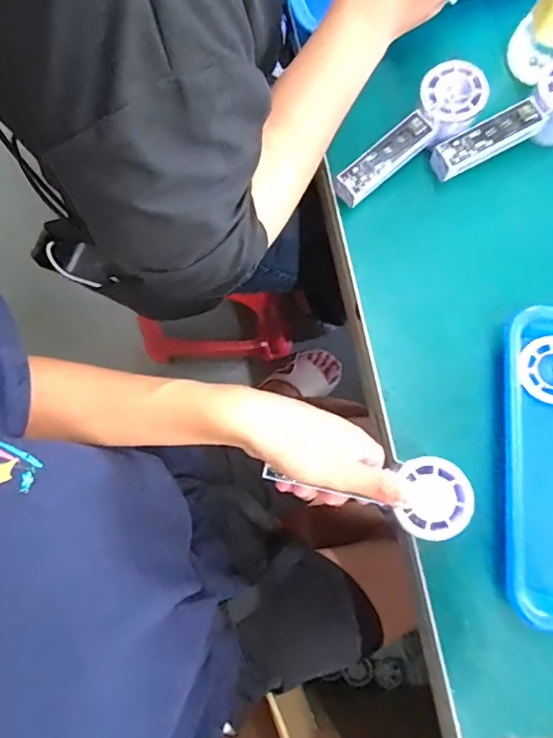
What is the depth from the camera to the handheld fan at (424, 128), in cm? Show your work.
Opposite edges: (475, 65), (350, 208)
True span across the line of sight ≈ 17.2 cm
Span in pixels = √((475 − 350)² + (208 − 65)²) = 190 px
Focal length ≈ 500 px
Depth = focal length × true span ÷ span in pixels = 500 × 17.2 ÷ 190 = 45.3 cm
